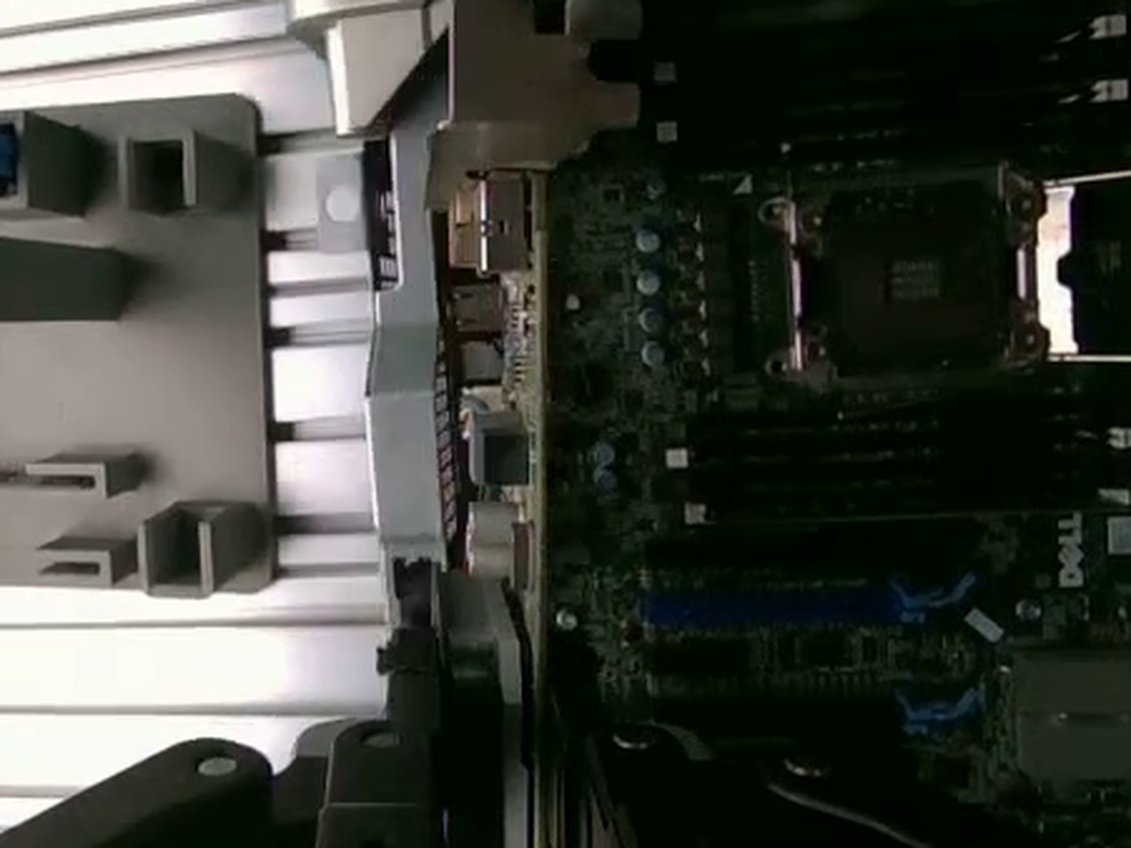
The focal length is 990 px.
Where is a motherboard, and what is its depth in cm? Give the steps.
Position in the image: (891, 334)
Endpoints: (878, 21), (878, 748)
Span in pixels = 748 - 21 = 727 px
Actual span: about 26.3 cm
Depth = focal length * actual span / span in pixels = 990 * 26.3 / 727 = 35.8 cm
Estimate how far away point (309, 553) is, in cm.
41.6
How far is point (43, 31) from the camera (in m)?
0.423
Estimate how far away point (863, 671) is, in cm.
36.3
